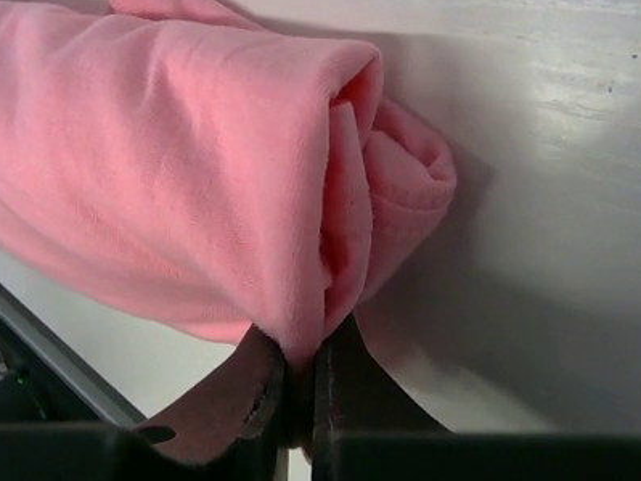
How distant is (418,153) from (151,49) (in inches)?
2.52

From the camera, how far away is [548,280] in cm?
11.4

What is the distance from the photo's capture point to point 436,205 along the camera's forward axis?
12.0 cm

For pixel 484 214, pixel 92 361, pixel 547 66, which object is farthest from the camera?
pixel 92 361

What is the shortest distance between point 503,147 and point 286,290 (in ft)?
0.15

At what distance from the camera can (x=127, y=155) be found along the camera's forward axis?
13.2cm

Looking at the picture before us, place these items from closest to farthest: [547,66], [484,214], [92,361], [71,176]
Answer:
1. [547,66]
2. [484,214]
3. [71,176]
4. [92,361]

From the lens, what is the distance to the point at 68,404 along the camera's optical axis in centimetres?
41.2

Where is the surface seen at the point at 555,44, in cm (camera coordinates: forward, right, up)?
(9.6, 3.6, 3.0)

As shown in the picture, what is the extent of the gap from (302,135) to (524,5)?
4.1 cm

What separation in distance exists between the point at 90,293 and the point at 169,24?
0.271ft

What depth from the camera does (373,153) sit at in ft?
0.39

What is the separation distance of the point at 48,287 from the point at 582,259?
0.31m

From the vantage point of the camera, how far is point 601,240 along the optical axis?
0.338ft

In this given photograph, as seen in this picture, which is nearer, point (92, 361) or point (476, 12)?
point (476, 12)

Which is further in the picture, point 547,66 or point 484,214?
point 484,214

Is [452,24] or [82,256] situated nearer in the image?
[452,24]

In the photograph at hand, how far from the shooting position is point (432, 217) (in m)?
0.12

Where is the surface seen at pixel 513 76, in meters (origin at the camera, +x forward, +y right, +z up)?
(0.102, 0.031, 0.027)

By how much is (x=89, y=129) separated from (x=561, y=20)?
99mm

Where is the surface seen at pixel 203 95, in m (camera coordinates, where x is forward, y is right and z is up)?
(0.125, -0.023, 0.029)

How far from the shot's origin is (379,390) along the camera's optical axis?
3.60 inches

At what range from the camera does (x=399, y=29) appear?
11.5 cm
